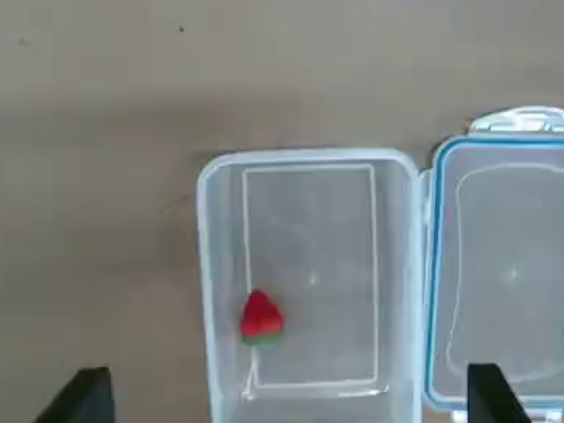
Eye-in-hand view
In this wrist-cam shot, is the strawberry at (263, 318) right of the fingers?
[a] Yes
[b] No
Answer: [b] No
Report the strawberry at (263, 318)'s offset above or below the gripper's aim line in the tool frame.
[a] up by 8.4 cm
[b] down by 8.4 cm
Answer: [b] down by 8.4 cm
